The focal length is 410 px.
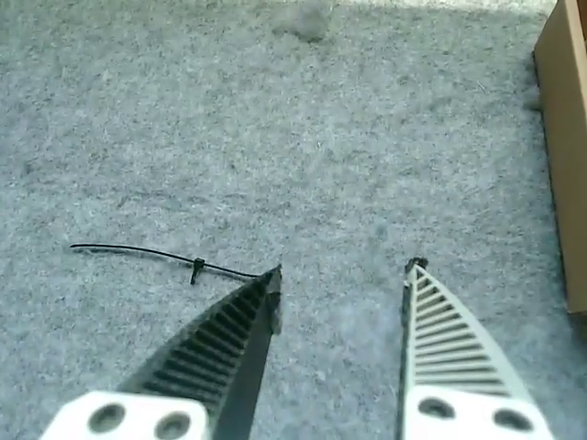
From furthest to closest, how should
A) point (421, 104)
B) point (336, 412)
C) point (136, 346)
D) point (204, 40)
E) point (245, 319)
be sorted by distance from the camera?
1. point (204, 40)
2. point (421, 104)
3. point (136, 346)
4. point (336, 412)
5. point (245, 319)

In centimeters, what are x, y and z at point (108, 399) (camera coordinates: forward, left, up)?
(7.6, 3.4, -3.3)

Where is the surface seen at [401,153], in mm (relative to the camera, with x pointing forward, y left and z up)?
(227, -59, 36)

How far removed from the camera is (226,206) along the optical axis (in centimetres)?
23.0

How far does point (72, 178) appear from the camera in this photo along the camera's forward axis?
0.248 m

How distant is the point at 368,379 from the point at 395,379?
13 millimetres

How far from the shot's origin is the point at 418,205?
21.7 centimetres

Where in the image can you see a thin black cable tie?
(198, 264)

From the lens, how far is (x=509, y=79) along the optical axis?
0.232 metres

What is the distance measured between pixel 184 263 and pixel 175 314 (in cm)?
2.7

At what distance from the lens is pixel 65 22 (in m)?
0.287

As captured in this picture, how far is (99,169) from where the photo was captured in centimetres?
24.8

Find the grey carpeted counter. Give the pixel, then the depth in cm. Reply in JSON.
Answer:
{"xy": [276, 120], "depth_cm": 24.3}

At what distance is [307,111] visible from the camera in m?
0.242

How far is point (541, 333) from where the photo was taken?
192 mm

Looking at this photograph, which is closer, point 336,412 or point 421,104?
point 336,412

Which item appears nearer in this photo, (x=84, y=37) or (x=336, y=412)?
(x=336, y=412)

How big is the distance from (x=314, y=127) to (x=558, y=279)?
146mm

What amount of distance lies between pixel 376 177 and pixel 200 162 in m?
0.101
